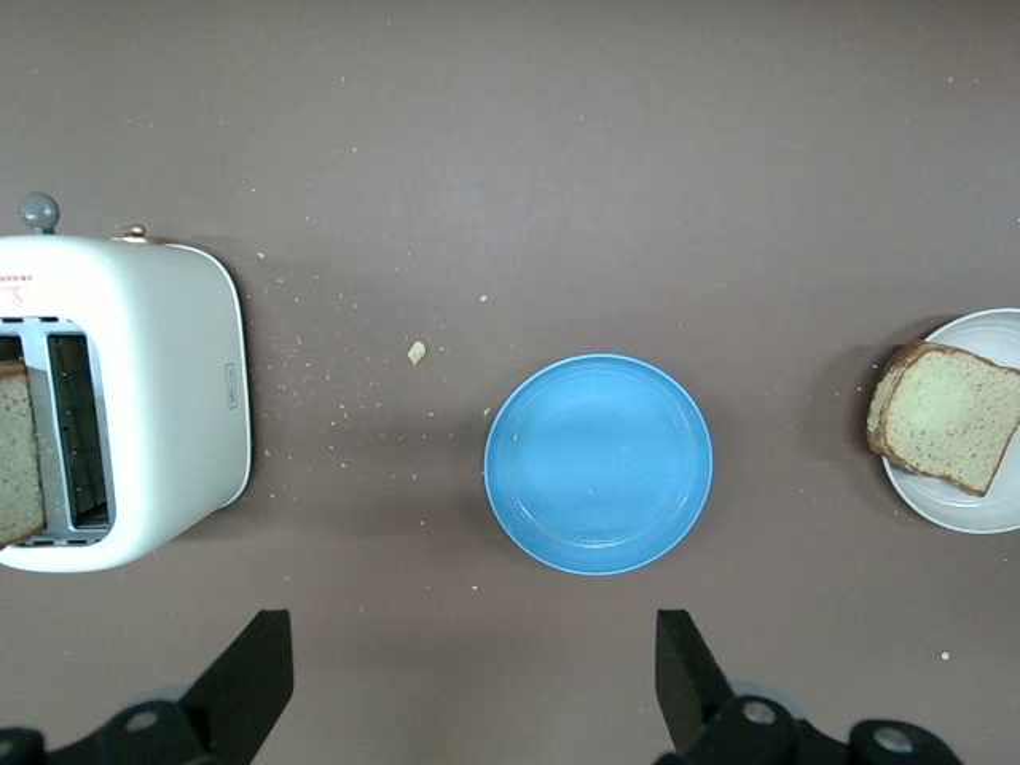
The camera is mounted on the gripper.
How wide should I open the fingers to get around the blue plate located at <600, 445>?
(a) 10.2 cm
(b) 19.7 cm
b
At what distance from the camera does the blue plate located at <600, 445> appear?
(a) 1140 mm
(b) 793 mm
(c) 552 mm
c
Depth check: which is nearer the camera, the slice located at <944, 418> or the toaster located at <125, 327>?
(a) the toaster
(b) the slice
a
